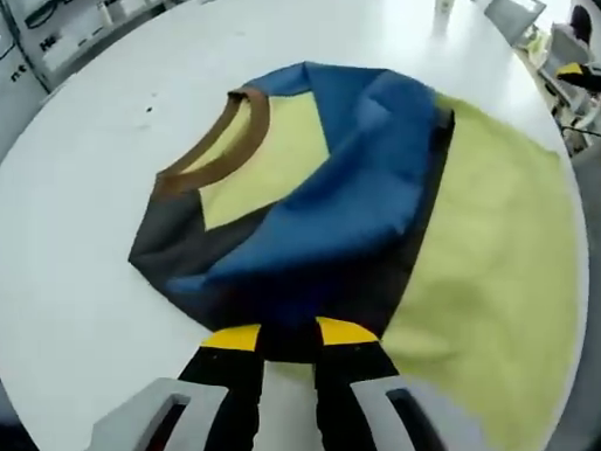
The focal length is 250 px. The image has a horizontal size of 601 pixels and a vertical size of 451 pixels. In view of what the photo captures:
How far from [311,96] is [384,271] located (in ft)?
0.606

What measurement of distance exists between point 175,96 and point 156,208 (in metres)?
0.177

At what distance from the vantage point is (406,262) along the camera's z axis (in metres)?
0.154

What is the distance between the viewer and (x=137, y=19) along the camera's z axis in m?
1.350

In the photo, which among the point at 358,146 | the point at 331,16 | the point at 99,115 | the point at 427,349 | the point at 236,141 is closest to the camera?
the point at 427,349

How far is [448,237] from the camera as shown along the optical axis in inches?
6.38

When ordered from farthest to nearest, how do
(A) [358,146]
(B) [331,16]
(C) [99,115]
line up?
1. (B) [331,16]
2. (C) [99,115]
3. (A) [358,146]

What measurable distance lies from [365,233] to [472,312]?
0.101 meters

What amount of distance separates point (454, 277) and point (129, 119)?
0.388 meters

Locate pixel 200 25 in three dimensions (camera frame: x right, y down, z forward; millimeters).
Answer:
(-223, -456, 395)

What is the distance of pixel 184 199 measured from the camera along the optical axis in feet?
0.586

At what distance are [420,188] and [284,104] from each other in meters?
0.150

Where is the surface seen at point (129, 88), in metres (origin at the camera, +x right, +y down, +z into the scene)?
(-0.279, -0.222, 0.289)

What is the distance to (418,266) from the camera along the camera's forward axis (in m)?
0.154

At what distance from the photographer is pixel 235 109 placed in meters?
0.224

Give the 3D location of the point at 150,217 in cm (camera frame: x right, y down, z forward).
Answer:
(-11.9, -0.4, 17.2)

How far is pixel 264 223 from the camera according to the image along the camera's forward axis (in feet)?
0.506

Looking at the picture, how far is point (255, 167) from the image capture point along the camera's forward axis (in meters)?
0.192

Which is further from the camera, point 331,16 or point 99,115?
point 331,16

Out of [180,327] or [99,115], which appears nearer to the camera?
[180,327]

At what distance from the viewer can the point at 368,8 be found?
0.399 meters

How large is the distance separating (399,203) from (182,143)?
0.204 meters
